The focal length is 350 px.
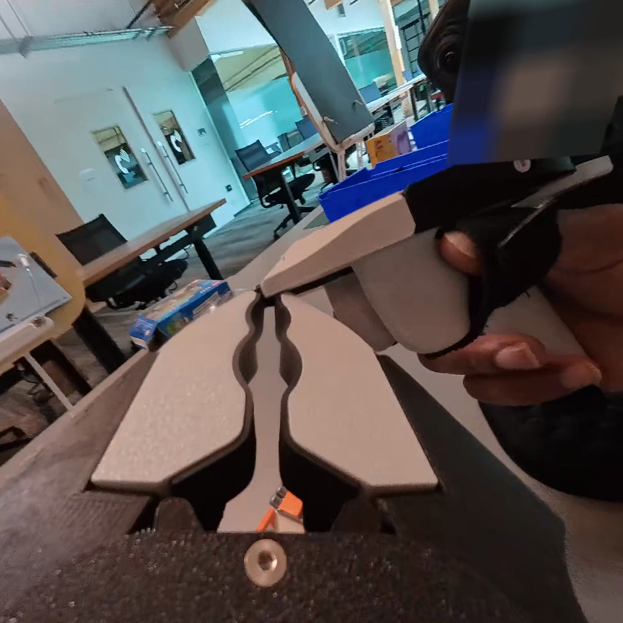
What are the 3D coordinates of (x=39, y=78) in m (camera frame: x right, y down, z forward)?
(-3.291, -2.786, 3.922)

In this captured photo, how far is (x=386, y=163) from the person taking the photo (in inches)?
33.98

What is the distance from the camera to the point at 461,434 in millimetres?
77

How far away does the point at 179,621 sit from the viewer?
4.0 cm

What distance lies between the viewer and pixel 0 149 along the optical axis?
3.910 meters

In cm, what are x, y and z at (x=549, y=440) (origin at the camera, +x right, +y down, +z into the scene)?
(14.0, 7.9, 22.8)

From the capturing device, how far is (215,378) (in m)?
0.083

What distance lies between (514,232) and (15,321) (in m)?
0.453

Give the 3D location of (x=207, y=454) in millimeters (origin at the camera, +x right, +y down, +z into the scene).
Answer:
(-21, 28, 65)

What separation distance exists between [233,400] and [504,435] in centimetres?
22.9

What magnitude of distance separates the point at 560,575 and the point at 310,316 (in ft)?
0.253

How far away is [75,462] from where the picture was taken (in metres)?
0.060

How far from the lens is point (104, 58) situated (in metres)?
4.584

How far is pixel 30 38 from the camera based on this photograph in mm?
3570

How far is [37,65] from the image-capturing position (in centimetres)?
390.1
